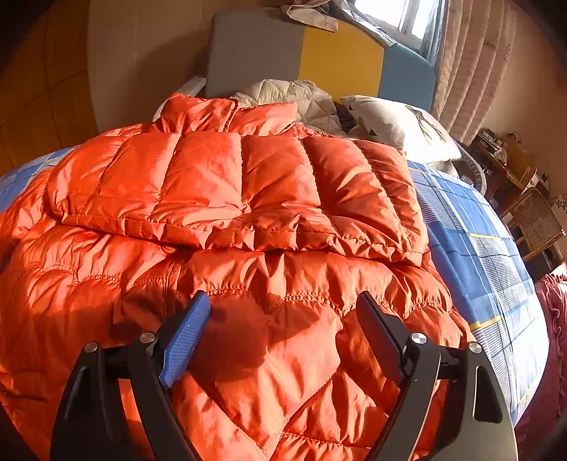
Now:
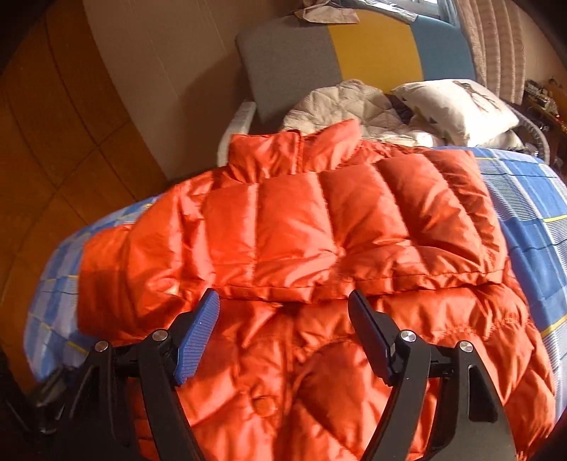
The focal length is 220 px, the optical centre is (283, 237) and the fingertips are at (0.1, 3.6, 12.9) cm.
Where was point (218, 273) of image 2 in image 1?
[118, 206]
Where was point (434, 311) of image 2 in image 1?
[345, 277]
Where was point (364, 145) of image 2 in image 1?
[297, 127]
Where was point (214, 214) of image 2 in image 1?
[131, 153]
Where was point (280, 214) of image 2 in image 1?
[194, 162]
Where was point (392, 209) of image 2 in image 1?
[309, 178]
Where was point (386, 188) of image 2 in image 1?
[307, 159]
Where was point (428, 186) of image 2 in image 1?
[350, 165]
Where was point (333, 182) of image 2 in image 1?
[255, 145]
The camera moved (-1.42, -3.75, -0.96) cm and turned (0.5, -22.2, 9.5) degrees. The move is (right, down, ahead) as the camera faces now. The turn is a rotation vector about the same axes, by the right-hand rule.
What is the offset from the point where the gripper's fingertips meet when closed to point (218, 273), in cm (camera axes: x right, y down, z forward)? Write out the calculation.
Same point in image 1: (118, 206)
Lens distortion: noticeable, but triangulation still works here
Corrected for the turn = (118, 206) rotated by (-0.5, 22.2, -9.5) degrees = (223, 230)
Disparity in y = 230 - 273 = -43 px
Pixels from centre = 230 - 237 = -7 px
Depth = (focal length * move down - pixels from centre * move ahead) / disparity = (220 * (-3.75) - (-7) * (-0.96)) / (-43) = (-825 - 6.72) / (-43) = -831.72 / (-43) = 19.3 cm
Right of the camera ≈ -5.9 cm
Down from the camera ≈ 3.3 cm
Offset = (right, down, depth) - fingertips = (-5.9, 3.3, 19.3) - (0.1, 3.6, 12.9) = (-6.0, -0.3, 6.4) cm
If I closed now, would that point be between the fingertips? no
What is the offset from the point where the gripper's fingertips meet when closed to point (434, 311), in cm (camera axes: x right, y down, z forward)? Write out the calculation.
Same point in image 1: (345, 277)
Lens distortion: too large to triangulate
Depth by eye ≈ 12.5 cm
Right of the camera ≈ 11.0 cm
Down from the camera ≈ 5.4 cm
Offset = (right, down, depth) - fingertips = (11.0, 5.4, 12.5) - (0.1, 3.6, 12.9) = (10.9, 1.8, -0.4) cm
If I closed now, would that point be between the fingertips? no
